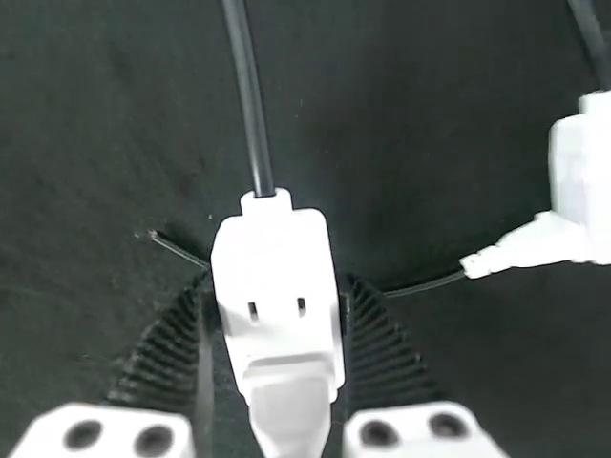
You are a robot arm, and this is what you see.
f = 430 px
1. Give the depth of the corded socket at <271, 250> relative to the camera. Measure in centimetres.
11.1 cm
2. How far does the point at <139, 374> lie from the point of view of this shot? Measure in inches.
3.5 in
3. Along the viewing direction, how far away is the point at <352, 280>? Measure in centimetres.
12.4 cm
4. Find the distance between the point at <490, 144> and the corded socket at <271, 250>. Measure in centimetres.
10.0 cm
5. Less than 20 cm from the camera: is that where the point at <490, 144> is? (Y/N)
Y
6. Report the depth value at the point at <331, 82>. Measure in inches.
6.2 in
